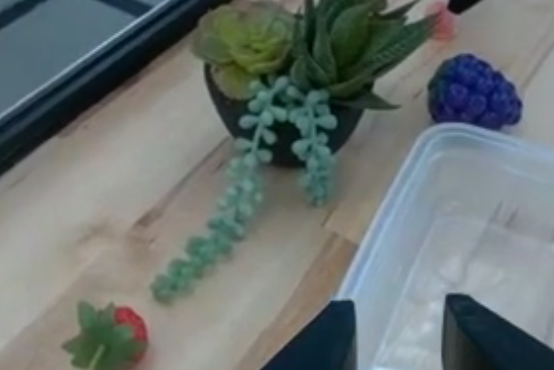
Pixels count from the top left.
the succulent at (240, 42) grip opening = 6 centimetres
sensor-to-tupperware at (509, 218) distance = 38 centimetres
